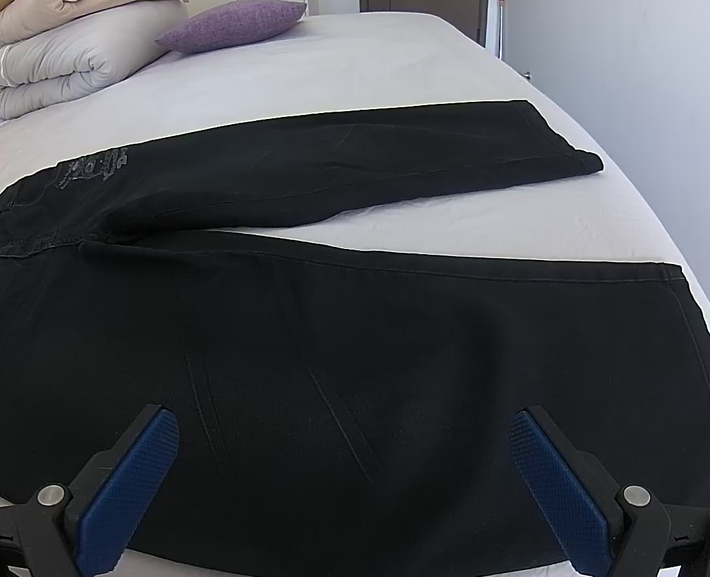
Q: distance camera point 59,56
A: 74.2 centimeters.
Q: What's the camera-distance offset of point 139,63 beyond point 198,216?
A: 57.9 centimeters.
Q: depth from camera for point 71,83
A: 79.9 centimeters.
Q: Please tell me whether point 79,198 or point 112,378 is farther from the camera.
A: Point 79,198.
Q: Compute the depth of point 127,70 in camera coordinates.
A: 87.1 centimeters.
